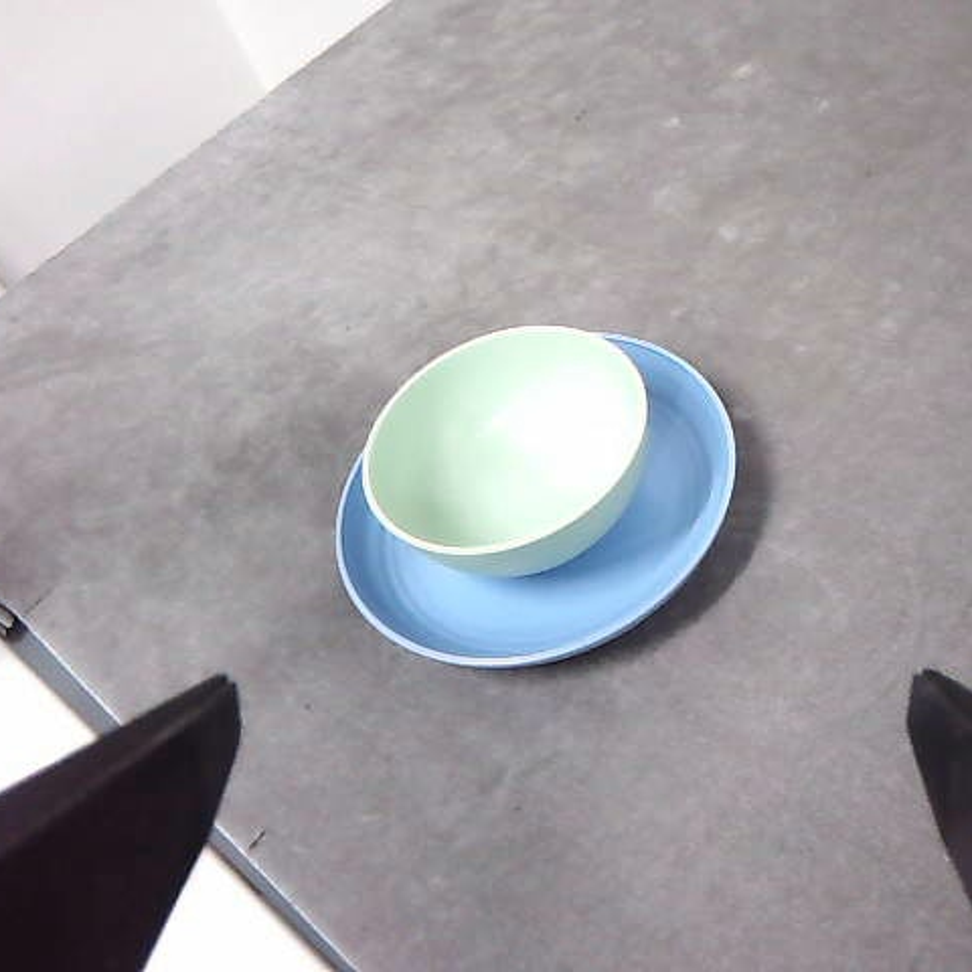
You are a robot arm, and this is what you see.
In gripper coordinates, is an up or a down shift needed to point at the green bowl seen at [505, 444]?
down
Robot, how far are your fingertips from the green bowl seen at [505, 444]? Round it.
14 inches
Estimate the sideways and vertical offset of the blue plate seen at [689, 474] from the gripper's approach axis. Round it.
2 inches right; 3 inches down
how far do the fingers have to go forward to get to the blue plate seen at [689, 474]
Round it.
12 inches
